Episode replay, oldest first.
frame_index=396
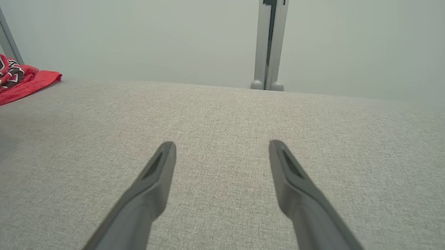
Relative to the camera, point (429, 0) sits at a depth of fifty-nine centimetres.
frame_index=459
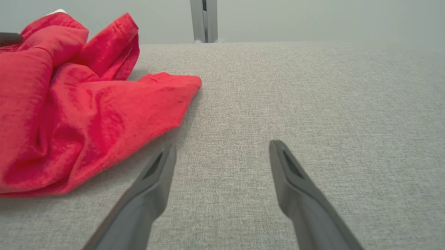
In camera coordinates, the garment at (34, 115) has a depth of fifteen centimetres.
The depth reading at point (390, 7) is sixty-eight centimetres.
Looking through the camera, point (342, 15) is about seventy centimetres away.
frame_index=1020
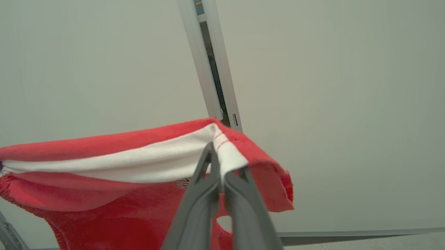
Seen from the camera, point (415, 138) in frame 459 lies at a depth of twenty-one centimetres.
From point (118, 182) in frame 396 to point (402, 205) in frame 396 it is twenty-seven centimetres.
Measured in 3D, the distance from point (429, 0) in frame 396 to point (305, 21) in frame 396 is thirty centimetres.
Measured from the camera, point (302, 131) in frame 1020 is sixty-two centimetres away.
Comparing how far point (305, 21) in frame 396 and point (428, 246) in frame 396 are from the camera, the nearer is point (428, 246) in frame 396.
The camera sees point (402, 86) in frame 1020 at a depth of fifty-five centimetres.
